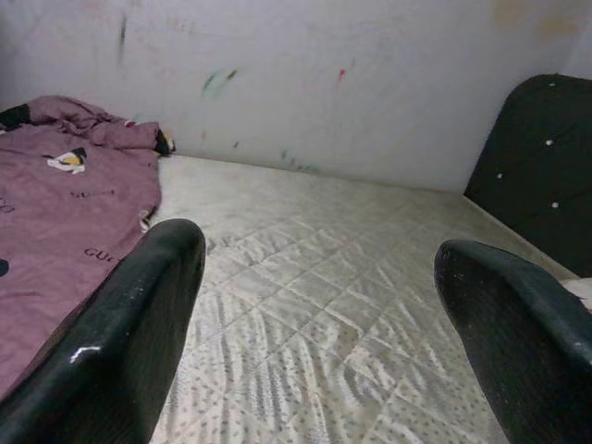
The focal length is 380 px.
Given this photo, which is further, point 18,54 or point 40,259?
point 18,54

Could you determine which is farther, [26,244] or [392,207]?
[392,207]

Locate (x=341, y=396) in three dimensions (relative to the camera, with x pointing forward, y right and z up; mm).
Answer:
(585, 69, -277)

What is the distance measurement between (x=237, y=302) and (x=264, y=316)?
0.06m

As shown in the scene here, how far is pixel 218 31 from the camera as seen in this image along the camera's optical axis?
1210 millimetres

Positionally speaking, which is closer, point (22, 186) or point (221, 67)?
point (22, 186)

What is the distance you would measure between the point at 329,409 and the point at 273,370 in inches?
4.15

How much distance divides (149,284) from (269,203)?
3.547 feet

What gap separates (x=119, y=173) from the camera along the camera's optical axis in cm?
101.7

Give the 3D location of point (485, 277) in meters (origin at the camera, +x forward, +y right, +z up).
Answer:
(0.081, 0.041, -0.013)

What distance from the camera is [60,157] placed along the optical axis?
3.265 ft

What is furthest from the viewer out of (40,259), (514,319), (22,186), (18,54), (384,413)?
(18,54)

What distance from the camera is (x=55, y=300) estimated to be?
1.963 ft

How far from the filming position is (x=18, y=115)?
1.12m

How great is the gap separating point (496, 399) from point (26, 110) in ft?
4.63

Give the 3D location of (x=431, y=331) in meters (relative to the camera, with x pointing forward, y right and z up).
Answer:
(0.777, 0.278, -0.233)

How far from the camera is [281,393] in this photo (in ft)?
1.86

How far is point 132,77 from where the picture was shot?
1218 mm

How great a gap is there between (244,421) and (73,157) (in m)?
0.85

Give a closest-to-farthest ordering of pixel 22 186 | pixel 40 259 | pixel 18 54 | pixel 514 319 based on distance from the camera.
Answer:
pixel 514 319, pixel 40 259, pixel 22 186, pixel 18 54

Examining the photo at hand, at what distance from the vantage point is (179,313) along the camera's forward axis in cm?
8.4

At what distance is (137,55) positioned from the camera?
1.19 m

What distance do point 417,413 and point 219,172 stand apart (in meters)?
0.95
